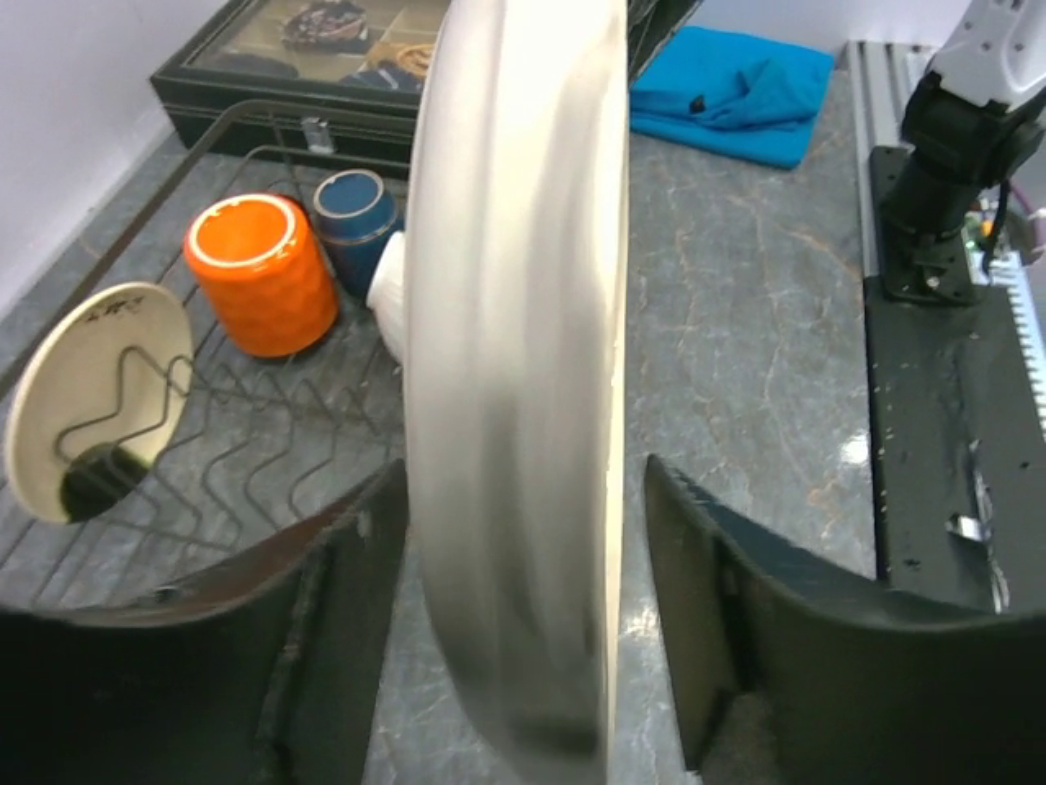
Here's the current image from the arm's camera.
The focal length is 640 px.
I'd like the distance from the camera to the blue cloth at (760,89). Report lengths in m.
0.619m

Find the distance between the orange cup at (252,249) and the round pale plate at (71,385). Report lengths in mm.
136mm

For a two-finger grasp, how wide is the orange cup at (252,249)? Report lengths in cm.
8.0cm

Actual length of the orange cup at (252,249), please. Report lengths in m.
0.115m

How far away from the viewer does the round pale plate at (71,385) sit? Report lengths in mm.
363mm

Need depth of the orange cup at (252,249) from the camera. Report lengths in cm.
42.7cm

